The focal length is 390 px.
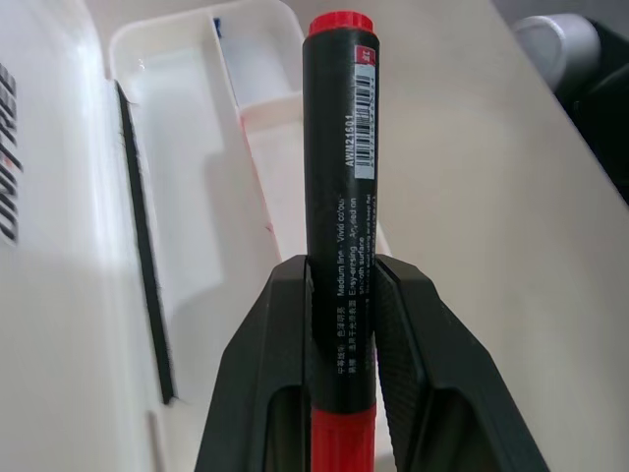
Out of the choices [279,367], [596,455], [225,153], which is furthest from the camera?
[225,153]

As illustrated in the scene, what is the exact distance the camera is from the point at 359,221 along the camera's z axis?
0.293 ft

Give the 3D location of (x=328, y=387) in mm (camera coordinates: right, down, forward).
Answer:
(4, 36, 92)

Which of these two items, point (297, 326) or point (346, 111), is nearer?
point (297, 326)

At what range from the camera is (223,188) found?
0.513ft

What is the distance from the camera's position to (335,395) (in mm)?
92

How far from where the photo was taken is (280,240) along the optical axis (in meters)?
0.148

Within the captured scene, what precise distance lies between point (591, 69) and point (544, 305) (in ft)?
0.933

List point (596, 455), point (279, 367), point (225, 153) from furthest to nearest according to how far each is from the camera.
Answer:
point (225, 153) > point (596, 455) > point (279, 367)

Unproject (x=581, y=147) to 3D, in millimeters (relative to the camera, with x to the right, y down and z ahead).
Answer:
(116, -39, 165)

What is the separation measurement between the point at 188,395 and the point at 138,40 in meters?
0.160

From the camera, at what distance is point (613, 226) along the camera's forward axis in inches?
5.92

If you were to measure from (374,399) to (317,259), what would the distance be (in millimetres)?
39

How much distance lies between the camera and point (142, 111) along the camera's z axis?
0.556 ft

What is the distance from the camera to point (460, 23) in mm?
193

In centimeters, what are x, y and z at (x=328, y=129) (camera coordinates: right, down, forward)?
(0.4, -2.5, 8.9)

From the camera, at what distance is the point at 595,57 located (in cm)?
31.6

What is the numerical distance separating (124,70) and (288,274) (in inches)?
5.89

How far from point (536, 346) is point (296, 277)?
103 millimetres

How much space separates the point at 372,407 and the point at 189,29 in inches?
7.26

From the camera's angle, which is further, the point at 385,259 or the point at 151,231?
the point at 151,231

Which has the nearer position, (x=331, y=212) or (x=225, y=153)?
(x=331, y=212)

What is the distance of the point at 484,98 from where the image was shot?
0.176m
